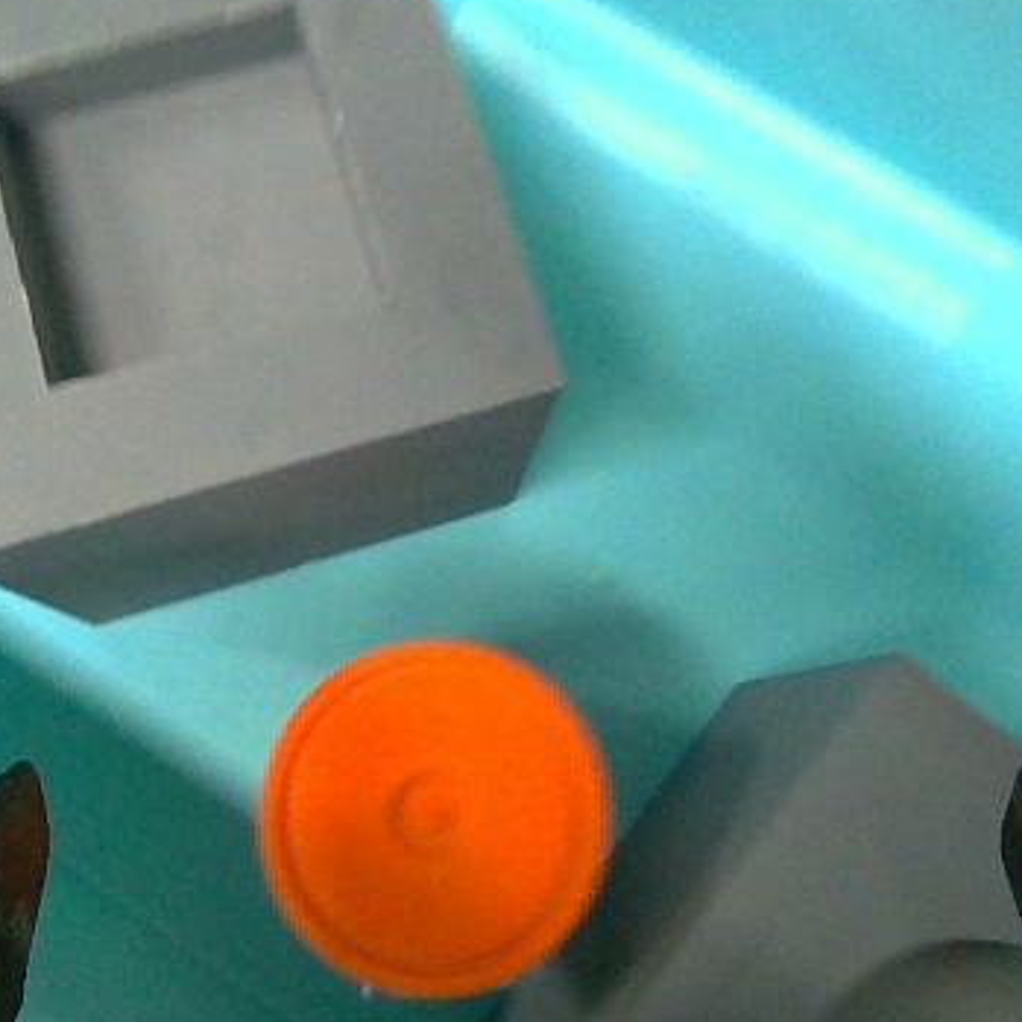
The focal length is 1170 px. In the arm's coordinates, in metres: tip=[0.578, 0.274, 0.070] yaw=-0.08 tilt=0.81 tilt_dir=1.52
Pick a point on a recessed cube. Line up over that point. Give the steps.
Recessed cube: pixel (218, 329)
Spot straight below the gripper: (471, 819)
Gap right in the image ≈ -0.038 m
Gap up in the image ≈ 0.069 m
Image right, in the arm's axes = (cos(yaw), sin(yaw)) = (cos(-0.08), sin(-0.08)) = (0.997, -0.080)
Image up, in the arm's axes = (-sin(yaw), cos(yaw)) = (0.080, 0.997)
Move = gap right × image right + gap up × image up = -0.038 × (0.997, -0.080) + 0.069 × (0.080, 0.997) = (-0.032, 0.072) m
Goal = tip + move = (0.578, 0.274) + (-0.032, 0.072) = (0.546, 0.346) m
Length of the move = √((-0.032)² + 0.072²) = 0.079 m
Lined up to begin with (within 0.02 m)? 0.079 ≥ 0.02, so no
